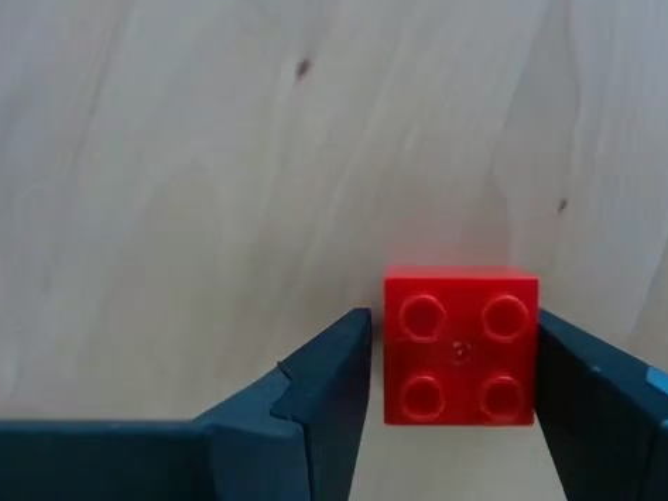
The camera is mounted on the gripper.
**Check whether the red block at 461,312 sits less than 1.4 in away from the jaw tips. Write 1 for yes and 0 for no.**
1

